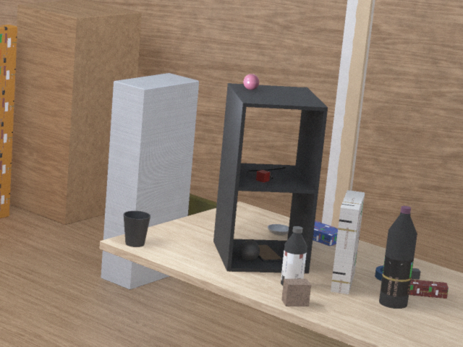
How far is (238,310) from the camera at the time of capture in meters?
5.48

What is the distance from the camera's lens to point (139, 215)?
413.7cm

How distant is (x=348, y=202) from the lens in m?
3.84

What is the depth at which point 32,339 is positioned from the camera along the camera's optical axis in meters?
4.99

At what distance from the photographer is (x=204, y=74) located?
7006 millimetres

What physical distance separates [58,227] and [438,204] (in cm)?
216.6

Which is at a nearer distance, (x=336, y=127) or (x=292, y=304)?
(x=292, y=304)

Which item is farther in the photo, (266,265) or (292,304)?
(266,265)

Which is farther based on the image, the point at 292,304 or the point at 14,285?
the point at 14,285

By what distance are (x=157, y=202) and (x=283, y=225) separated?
131.0 centimetres

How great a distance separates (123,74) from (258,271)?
8.853 ft

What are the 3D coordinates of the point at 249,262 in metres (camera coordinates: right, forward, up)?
(0.060, 4.021, -0.288)

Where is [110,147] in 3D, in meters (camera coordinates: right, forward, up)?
(-0.541, 5.526, 0.118)

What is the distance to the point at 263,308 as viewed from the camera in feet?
12.22

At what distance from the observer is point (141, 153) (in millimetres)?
5428

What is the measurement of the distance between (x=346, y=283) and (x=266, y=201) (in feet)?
10.74

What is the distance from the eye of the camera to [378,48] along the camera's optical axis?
22.390ft

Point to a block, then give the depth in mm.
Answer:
(262, 176), 3949 mm

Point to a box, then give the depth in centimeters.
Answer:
(347,241), 380.8 centimeters
